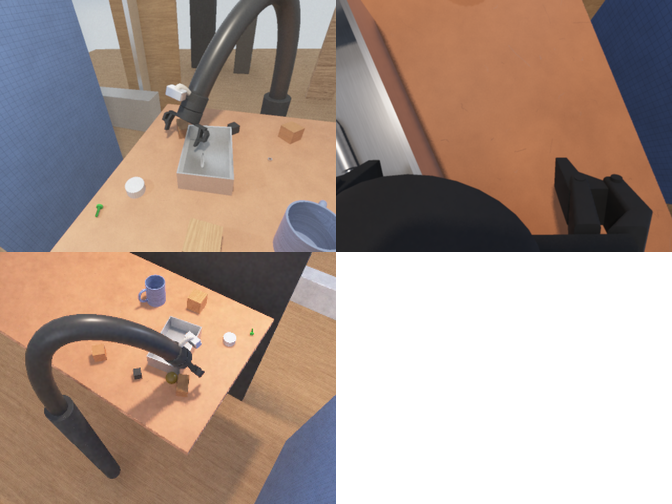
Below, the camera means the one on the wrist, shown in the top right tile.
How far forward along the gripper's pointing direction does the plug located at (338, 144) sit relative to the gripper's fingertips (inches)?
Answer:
0.8 in
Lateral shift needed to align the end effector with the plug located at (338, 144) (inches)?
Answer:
3.3 in left
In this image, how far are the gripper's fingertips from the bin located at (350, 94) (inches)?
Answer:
4.1 in
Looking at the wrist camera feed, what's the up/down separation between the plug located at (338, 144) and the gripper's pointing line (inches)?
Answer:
0.4 in up
